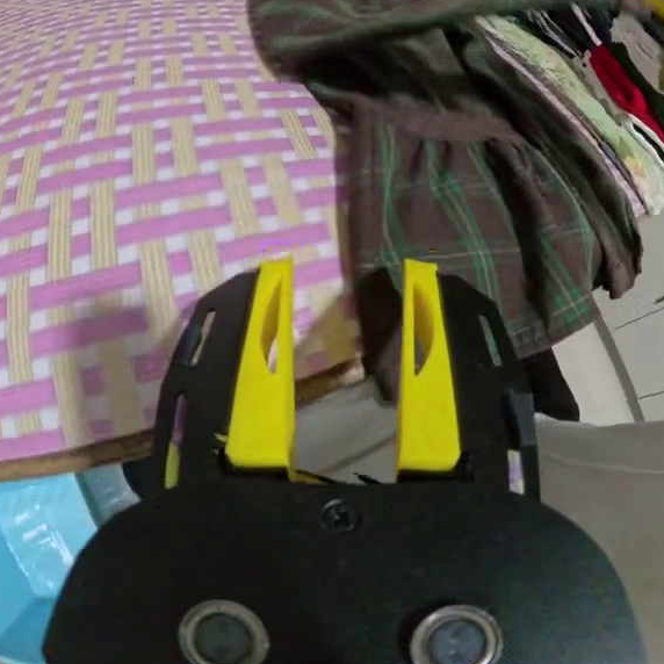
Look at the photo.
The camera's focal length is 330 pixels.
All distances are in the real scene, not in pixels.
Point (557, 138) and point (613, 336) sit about 1.518 m from each other.
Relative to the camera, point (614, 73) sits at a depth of 0.381 m.
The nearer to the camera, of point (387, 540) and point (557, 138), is point (387, 540).
